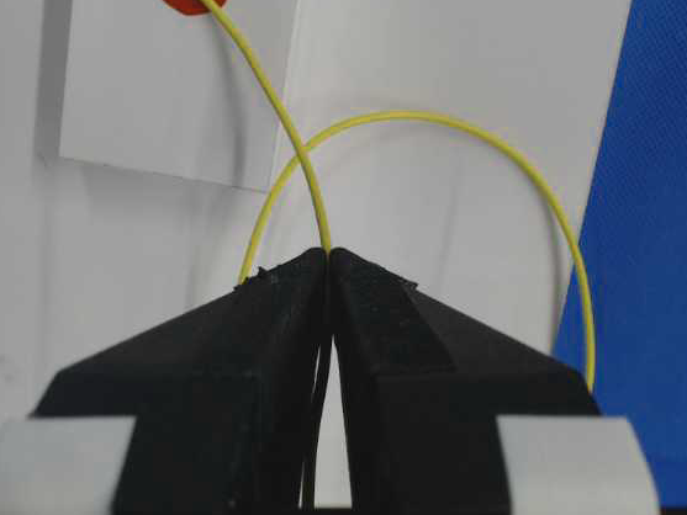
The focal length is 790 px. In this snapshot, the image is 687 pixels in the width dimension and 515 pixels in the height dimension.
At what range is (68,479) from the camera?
64mm

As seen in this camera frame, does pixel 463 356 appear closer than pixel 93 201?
Yes

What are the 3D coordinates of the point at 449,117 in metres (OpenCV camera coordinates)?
(0.028, -0.038, 0.211)

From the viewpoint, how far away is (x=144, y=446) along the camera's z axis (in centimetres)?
6.7

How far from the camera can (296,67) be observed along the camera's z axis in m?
0.211

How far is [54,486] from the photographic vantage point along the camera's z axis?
0.063 meters

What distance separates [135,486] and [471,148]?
17.1cm

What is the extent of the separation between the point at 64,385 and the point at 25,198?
0.510 ft

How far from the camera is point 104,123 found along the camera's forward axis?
19.6cm

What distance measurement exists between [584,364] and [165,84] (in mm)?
145

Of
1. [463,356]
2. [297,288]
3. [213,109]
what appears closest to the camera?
[463,356]

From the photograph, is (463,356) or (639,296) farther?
(639,296)

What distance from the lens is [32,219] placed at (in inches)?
8.52

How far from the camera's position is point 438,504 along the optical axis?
64 mm

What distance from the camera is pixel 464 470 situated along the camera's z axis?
0.067 metres

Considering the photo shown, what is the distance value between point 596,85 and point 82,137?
0.139 metres

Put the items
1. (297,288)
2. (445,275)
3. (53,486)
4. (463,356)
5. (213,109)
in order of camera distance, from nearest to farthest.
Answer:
1. (53,486)
2. (463,356)
3. (297,288)
4. (213,109)
5. (445,275)

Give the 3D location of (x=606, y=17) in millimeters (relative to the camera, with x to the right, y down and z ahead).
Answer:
(72, -65, 214)

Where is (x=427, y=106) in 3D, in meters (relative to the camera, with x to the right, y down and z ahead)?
(0.023, -0.042, 0.216)

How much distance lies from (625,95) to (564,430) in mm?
176

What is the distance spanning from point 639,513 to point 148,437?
0.041m

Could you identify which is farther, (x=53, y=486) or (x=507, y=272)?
(x=507, y=272)

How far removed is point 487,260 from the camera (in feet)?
0.743
